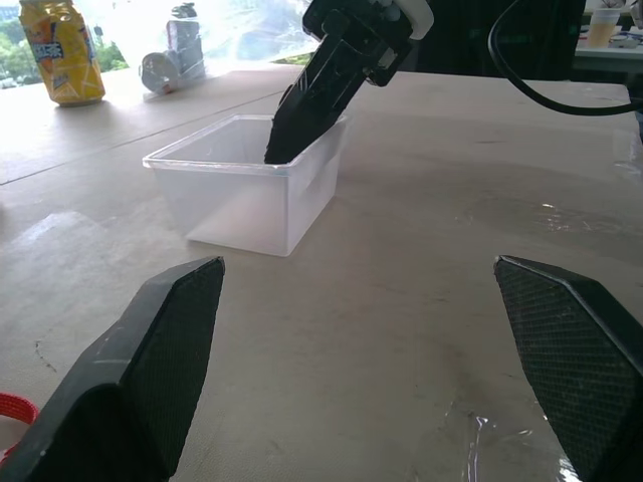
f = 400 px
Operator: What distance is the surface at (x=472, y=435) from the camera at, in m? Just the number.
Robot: 0.118
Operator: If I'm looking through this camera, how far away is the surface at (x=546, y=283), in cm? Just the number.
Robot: 8.1
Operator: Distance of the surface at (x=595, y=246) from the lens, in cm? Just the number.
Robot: 20.5
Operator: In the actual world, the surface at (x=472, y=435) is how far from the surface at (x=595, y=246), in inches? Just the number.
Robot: 5.6
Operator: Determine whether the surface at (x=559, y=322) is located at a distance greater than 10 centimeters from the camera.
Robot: No.
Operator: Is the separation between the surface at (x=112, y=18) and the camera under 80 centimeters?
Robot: Yes.
